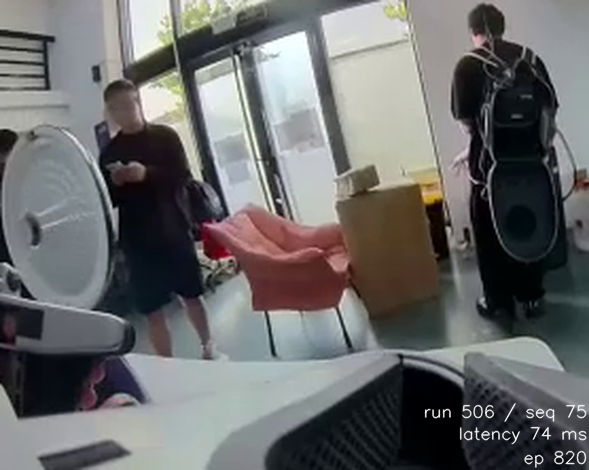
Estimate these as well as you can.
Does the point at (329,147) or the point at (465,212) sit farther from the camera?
point at (329,147)

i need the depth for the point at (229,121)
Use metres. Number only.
3.58

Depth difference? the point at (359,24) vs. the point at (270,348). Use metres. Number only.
0.62

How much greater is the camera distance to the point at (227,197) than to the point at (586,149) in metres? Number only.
1.99

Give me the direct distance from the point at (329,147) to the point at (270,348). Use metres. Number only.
2.00

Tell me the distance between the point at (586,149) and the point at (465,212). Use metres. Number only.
1.28

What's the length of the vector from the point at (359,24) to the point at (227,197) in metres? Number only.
2.35

